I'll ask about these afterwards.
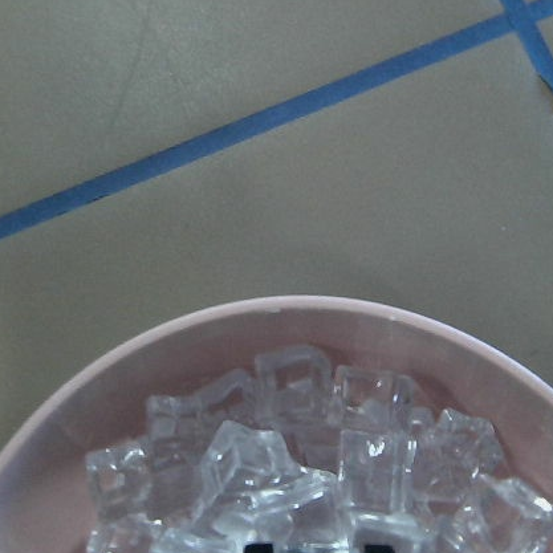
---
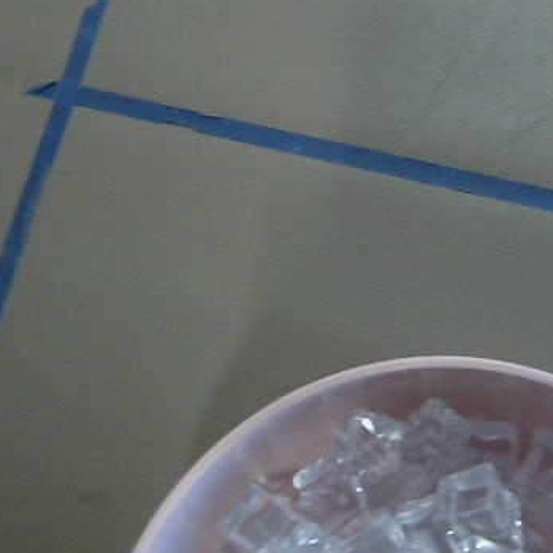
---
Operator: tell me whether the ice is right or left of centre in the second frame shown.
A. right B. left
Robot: A
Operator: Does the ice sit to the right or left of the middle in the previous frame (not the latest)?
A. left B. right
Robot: B
